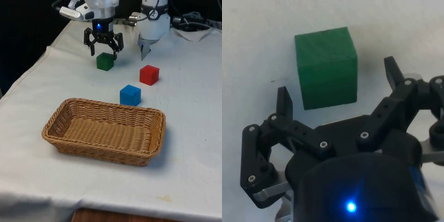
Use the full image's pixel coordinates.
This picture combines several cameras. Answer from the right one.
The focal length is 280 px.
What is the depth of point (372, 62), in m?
0.283
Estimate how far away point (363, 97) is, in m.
0.314
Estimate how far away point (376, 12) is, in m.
0.247
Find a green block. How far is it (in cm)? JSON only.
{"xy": [326, 67], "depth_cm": 22.3}
